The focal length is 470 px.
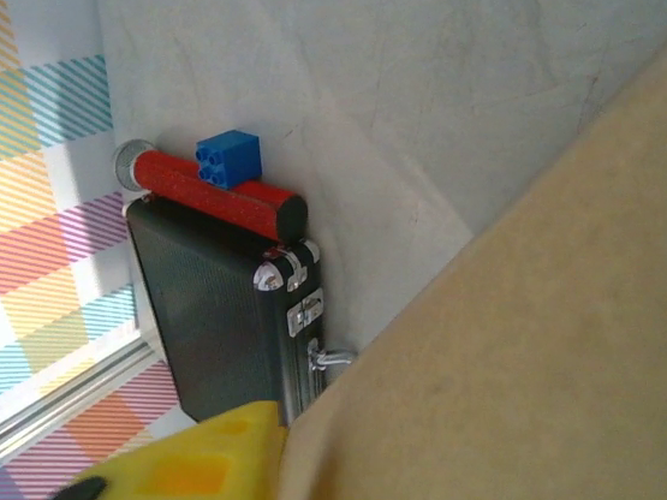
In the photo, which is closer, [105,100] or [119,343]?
[105,100]

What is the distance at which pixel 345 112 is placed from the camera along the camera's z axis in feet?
1.007

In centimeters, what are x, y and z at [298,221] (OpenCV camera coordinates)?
(-2.7, -2.2, 36.4)

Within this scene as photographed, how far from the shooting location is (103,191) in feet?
1.865

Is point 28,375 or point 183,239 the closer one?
point 183,239

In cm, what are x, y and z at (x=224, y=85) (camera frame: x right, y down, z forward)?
(-8.7, -13.0, 37.0)

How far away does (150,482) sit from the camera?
0.066 m

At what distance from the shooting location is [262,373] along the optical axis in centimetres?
40.0

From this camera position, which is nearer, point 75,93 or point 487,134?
point 487,134

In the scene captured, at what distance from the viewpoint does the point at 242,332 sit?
388 millimetres

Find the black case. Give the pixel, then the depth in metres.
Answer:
(221, 320), 0.403 metres

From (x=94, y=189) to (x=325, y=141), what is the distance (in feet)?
1.193

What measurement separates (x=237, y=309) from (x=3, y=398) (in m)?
0.492

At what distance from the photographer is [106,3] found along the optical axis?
42.1 centimetres

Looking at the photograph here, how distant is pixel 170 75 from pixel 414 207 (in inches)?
10.04

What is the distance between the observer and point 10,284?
1.771 feet

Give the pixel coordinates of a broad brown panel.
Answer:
(532, 356)

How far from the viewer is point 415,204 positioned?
30.5 cm

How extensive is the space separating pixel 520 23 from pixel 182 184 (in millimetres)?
286
